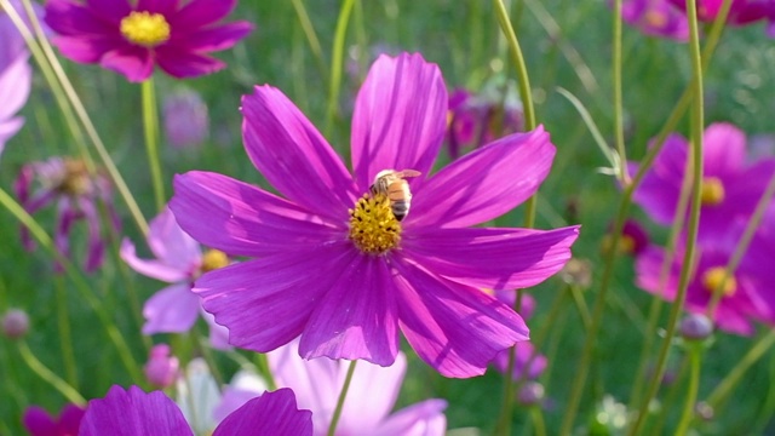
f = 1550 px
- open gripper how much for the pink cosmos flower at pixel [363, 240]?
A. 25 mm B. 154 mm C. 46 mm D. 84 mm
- D
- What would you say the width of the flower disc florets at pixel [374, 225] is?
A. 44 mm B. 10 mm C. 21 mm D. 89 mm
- B
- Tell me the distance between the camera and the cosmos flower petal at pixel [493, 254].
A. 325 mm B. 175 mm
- A
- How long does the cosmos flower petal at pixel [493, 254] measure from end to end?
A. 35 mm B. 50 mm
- A
